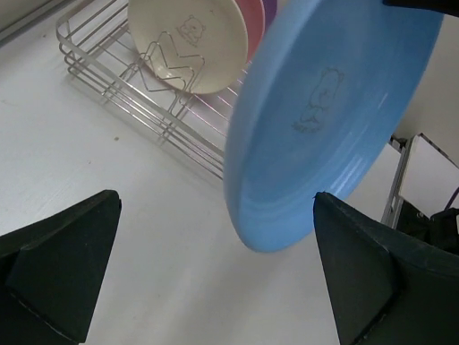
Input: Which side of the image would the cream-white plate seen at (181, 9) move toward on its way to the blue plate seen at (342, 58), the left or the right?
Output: right
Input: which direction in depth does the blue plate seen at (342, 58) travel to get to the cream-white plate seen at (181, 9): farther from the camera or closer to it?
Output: farther
